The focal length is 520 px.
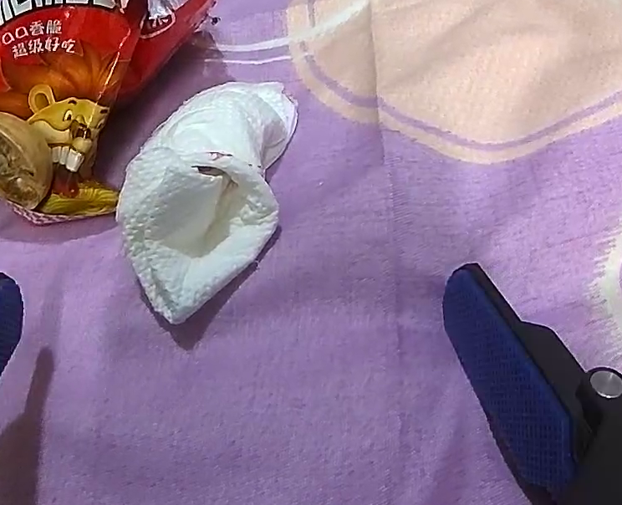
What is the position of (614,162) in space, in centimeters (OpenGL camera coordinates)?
(7.9, 1.8, -11.6)

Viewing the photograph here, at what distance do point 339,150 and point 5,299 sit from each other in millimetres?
94

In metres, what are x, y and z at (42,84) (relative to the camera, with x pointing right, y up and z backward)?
(-0.079, 0.047, -0.130)

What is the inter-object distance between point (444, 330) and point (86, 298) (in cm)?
9.1

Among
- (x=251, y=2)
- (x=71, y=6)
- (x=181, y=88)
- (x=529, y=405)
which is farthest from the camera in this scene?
(x=251, y=2)

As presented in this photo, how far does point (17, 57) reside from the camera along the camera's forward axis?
12.8 cm

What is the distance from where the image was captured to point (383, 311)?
0.112 m

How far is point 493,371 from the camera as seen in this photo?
0.090 meters

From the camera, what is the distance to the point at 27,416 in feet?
0.369

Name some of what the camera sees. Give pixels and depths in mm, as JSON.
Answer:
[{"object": "red lion snack bag", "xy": [55, 64], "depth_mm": 129}, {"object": "crumpled white tissue", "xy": [206, 181], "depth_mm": 116}, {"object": "purple printed sheet", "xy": [522, 114], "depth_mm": 131}]

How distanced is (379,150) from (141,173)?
6.3 centimetres

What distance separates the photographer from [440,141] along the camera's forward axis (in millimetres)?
133

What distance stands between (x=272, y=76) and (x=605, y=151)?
11.0 centimetres

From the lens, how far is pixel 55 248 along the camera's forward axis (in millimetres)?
144

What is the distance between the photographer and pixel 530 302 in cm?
10.5

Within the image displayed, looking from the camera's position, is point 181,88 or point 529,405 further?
point 181,88

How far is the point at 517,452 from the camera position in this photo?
8.1 cm

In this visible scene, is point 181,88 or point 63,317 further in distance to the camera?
point 181,88
